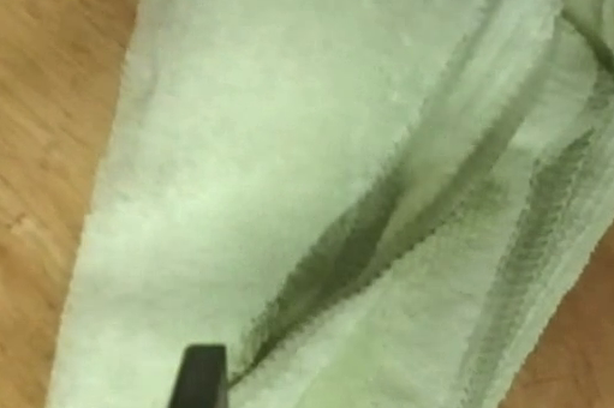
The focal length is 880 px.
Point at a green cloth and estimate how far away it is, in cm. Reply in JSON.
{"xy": [421, 39], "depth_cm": 15.9}
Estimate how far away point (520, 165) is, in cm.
18.6
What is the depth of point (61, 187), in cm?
22.1
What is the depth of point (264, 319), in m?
0.195
